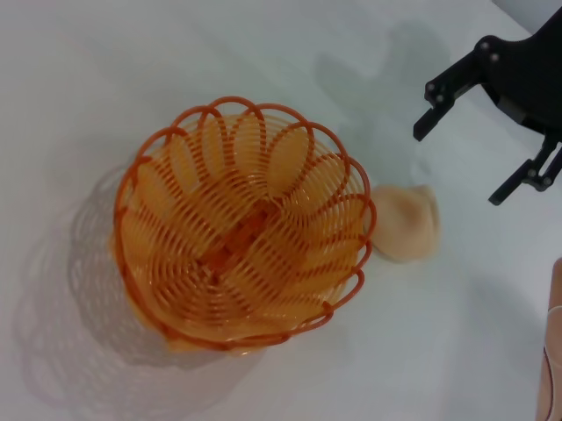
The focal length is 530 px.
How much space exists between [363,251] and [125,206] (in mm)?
150

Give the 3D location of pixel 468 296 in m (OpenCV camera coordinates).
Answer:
(0.139, 0.061, 0.388)

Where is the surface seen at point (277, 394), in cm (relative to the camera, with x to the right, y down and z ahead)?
(0.1, 9.5, 28.1)

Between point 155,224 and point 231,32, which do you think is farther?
point 231,32

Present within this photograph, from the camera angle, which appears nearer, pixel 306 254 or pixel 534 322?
pixel 306 254

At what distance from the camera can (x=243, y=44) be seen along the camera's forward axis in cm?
41.2

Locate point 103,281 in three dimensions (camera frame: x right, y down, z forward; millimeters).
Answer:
(-86, 35, 269)

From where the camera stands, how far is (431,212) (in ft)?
1.250

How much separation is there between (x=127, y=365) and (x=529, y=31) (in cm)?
67.0

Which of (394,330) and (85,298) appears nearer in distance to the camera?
(85,298)

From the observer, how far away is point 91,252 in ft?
0.898

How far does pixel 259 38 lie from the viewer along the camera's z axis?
16.74 inches

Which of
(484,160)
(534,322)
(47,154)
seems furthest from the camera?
(484,160)

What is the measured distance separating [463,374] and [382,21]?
35.0cm

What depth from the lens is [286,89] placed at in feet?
1.339

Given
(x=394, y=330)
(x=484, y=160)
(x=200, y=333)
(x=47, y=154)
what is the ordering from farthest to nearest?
1. (x=484, y=160)
2. (x=394, y=330)
3. (x=47, y=154)
4. (x=200, y=333)

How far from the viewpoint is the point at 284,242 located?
0.317m

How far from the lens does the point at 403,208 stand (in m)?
0.371

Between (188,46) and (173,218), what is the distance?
155mm

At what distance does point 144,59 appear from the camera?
0.356 meters

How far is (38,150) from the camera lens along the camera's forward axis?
0.946 feet

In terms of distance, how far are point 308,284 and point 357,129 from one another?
0.579ft

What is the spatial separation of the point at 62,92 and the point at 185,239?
0.117 m
